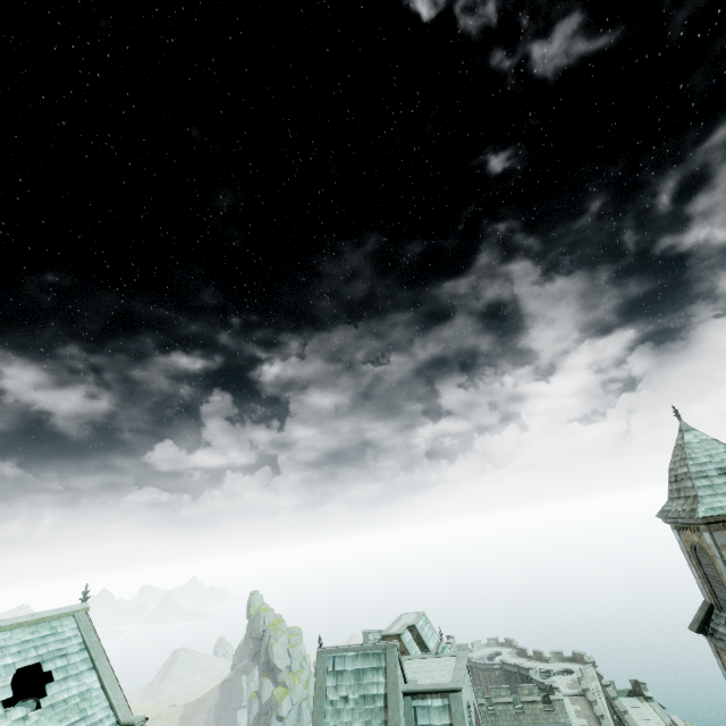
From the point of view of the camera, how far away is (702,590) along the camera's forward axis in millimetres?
22453

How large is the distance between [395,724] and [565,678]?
5275 centimetres

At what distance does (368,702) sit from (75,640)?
1795cm

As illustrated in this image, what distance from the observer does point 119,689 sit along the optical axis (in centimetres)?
2092

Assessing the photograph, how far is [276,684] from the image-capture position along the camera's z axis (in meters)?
73.9

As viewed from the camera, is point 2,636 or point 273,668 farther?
point 273,668

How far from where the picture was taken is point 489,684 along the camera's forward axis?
2547 inches

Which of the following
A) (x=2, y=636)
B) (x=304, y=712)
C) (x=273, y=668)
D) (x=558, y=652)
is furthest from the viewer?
(x=273, y=668)

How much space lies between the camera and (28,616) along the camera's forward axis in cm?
2100

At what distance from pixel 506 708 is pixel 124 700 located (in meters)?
36.8

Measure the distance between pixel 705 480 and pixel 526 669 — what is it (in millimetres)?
60047

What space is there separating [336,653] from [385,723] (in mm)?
4607

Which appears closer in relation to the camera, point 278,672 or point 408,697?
point 408,697

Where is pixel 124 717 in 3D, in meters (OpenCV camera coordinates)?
(-13.05, 19.38, 19.84)

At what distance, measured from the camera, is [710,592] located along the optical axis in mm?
21484

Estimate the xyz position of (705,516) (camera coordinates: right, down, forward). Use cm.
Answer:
(1881, 846, 1997)

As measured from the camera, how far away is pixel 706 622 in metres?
21.6

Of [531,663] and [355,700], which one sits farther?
[531,663]

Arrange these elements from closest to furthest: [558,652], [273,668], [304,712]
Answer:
[558,652], [304,712], [273,668]

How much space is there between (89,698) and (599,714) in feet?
171

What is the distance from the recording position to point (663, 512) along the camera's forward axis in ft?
79.8

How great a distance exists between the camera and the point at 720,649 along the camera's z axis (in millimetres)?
20453

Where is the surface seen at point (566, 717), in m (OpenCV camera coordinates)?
(20.07, 34.94, 35.78)
